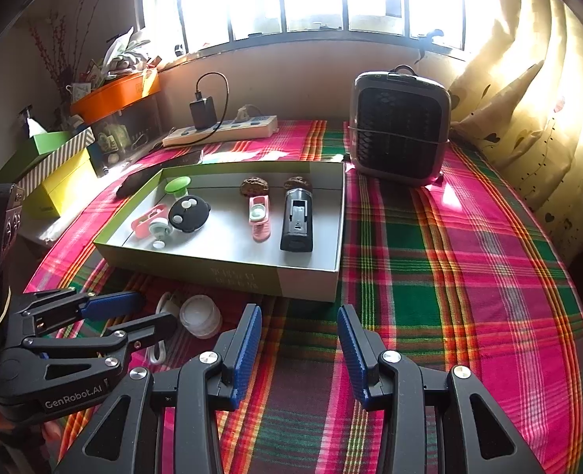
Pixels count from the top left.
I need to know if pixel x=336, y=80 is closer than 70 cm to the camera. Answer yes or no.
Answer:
yes
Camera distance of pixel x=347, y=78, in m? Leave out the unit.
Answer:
0.453
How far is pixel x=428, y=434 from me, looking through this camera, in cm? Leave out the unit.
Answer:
8.9
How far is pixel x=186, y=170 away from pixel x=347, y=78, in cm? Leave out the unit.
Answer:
41.1
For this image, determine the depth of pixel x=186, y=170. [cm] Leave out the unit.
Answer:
28.6
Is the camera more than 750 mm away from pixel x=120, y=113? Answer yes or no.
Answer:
no
